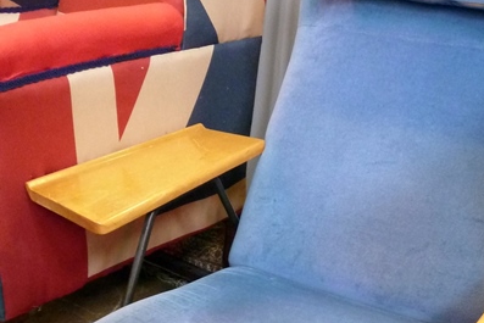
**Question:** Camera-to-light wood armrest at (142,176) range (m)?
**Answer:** The z-distance from the camera to the light wood armrest at (142,176) is 1.61 m.

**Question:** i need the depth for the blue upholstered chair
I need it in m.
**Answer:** From the viewpoint of this photo, the blue upholstered chair is 1.61 m away.

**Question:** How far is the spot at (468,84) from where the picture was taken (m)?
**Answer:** From the viewpoint of this photo, the spot at (468,84) is 1.59 m away.

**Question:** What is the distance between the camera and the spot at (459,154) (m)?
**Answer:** From the lens, the spot at (459,154) is about 1.59 m away.

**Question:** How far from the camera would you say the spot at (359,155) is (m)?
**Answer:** The distance from the camera to the spot at (359,155) comes out to 1.63 m.

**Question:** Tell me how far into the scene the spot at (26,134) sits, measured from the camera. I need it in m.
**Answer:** From the look of it, the spot at (26,134) is 1.56 m from the camera.

